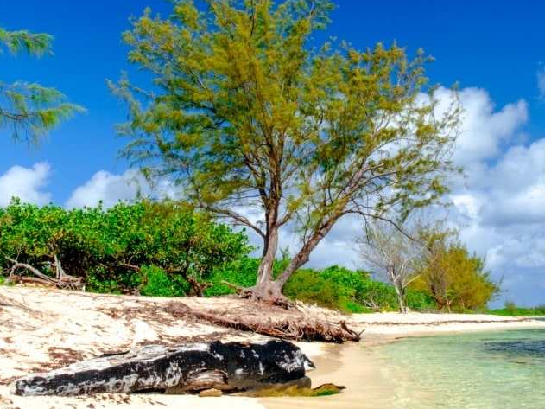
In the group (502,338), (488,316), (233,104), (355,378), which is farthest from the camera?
(488,316)

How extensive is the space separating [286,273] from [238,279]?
288 inches

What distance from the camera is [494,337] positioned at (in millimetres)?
21590

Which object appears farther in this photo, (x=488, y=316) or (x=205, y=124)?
(x=488, y=316)

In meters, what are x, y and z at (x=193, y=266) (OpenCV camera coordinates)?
(-2.96, 2.31, 20.69)

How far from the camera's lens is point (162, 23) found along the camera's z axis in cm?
1827

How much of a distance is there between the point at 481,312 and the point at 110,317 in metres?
47.7

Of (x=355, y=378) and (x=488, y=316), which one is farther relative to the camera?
(x=488, y=316)

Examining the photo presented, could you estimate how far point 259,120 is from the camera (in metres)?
17.3

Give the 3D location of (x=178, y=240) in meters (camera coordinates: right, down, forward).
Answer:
(-3.32, 1.26, 19.34)

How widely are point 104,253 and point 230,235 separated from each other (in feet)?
16.1

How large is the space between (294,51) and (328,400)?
1379cm

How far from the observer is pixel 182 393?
649 cm

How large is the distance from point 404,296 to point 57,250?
80.0ft

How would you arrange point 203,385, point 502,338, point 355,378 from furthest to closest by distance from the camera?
1. point 502,338
2. point 355,378
3. point 203,385

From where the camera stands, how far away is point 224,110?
1788 centimetres

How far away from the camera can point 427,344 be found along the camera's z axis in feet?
55.7

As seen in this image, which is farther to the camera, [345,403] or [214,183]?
[214,183]

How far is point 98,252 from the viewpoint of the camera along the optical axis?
60.8 ft

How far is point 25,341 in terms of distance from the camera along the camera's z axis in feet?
23.8

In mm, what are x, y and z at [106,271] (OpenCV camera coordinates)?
(-5948, 2395, 19615)

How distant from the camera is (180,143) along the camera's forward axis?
17964 millimetres

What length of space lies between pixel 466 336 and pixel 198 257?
1069cm
